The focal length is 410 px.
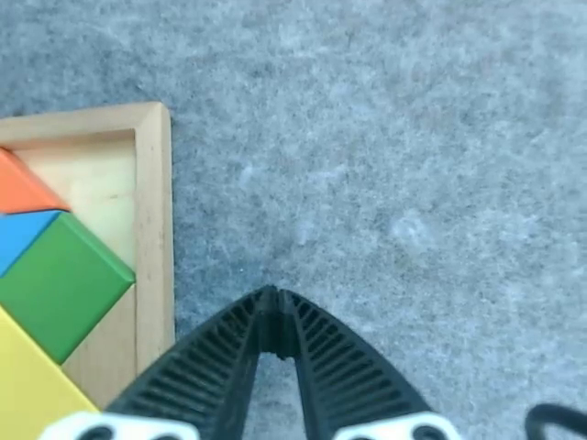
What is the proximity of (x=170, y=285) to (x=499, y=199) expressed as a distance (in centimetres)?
11.2

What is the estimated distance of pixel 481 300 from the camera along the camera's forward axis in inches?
5.19

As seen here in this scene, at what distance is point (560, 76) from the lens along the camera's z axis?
14.0cm

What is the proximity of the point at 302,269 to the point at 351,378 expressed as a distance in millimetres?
55

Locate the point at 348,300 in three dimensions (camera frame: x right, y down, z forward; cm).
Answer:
(1.4, 2.6, 13.5)

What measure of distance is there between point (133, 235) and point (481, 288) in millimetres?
116

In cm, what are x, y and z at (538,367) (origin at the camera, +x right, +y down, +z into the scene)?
(7.2, 4.5, 12.7)

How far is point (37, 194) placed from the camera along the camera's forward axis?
0.139 m

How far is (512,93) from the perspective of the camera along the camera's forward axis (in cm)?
14.1

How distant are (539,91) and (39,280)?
176 millimetres

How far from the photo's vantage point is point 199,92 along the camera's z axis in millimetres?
151

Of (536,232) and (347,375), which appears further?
(536,232)

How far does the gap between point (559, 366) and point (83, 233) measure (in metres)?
0.157

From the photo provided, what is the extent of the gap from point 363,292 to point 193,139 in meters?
0.080

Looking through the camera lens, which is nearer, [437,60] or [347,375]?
[347,375]

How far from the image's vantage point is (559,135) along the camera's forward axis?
13.7cm

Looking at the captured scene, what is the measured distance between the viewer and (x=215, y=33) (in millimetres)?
154

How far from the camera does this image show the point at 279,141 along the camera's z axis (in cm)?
14.5

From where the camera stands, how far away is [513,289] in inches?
5.18

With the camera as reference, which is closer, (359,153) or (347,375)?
(347,375)

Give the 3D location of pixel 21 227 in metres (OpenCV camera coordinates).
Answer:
(-0.094, 0.002, 0.138)
